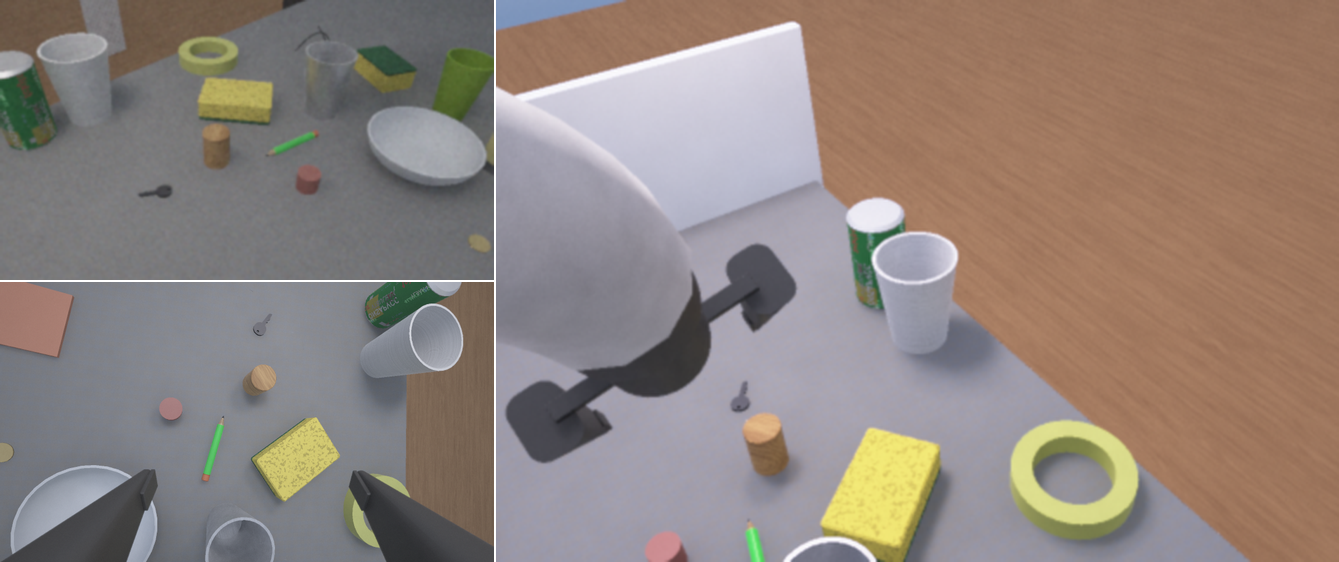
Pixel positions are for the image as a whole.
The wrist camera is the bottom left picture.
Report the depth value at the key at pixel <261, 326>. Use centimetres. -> It's about 40.8 centimetres away.
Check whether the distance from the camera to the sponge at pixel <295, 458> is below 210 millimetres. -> No
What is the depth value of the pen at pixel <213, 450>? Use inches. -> Roughly 14.8 inches from the viewpoint.
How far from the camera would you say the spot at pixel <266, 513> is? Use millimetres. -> About 401 millimetres.
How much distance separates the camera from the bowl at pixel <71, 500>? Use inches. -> Approximately 13.2 inches.
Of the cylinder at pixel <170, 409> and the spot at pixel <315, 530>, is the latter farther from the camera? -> Yes
